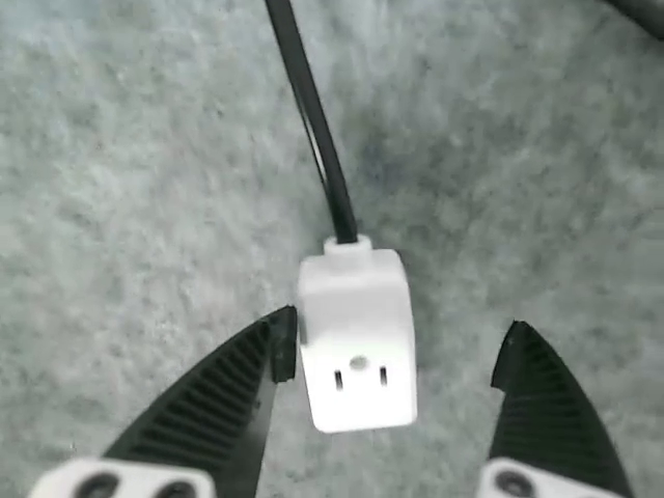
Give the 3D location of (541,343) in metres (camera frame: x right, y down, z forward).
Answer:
(0.047, 0.022, 0.111)

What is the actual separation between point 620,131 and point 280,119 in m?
0.09

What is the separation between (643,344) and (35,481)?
212 millimetres

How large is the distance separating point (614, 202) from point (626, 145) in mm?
15

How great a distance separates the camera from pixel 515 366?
0.10 meters

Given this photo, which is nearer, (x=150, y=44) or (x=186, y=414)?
(x=186, y=414)

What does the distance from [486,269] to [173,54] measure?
0.334 ft

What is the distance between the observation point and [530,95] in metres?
0.12

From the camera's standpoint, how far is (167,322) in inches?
5.69

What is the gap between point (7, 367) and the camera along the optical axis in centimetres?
15.2

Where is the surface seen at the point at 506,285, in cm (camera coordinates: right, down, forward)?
(4.8, 1.1, 13.8)

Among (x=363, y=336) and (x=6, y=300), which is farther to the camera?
(x=6, y=300)

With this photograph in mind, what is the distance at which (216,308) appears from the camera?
0.14 meters

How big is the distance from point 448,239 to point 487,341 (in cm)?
3.6

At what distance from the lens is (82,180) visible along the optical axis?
5.10 inches

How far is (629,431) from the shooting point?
0.508ft

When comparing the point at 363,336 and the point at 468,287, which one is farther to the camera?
the point at 468,287

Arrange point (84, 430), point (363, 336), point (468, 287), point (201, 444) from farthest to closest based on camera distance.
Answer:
point (84, 430) > point (468, 287) > point (363, 336) > point (201, 444)

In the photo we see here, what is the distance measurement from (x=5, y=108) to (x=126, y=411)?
9.8 centimetres

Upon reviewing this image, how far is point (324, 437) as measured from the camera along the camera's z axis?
159 mm

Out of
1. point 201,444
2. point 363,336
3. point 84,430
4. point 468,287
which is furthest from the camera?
point 84,430

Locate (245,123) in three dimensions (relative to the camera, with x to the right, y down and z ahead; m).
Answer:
(-0.026, -0.033, 0.123)

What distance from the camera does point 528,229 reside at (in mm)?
132
